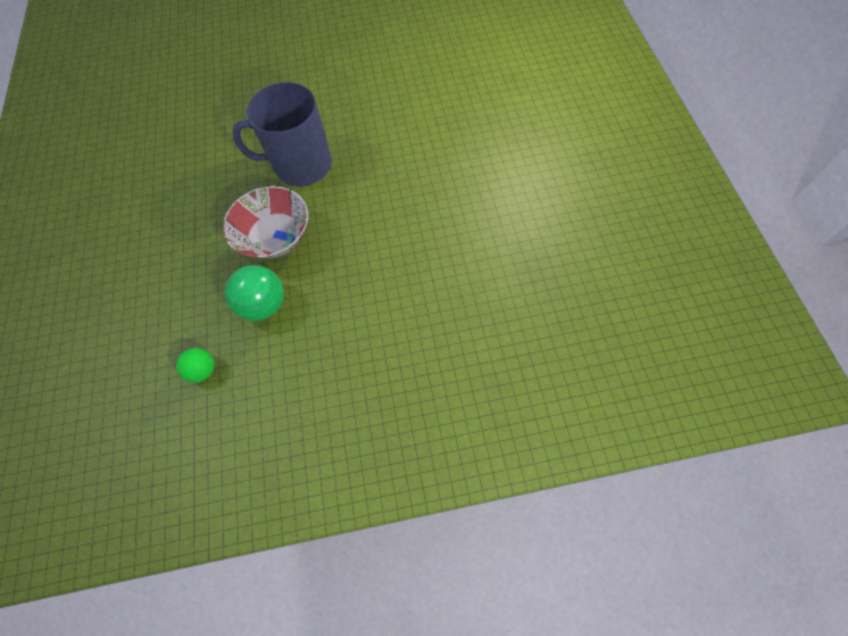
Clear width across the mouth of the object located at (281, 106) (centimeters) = 8.6 centimeters
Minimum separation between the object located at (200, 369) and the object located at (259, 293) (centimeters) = 5.3 centimeters
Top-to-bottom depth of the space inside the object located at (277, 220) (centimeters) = 4.6 centimeters
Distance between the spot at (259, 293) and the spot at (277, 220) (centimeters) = 14.5 centimeters
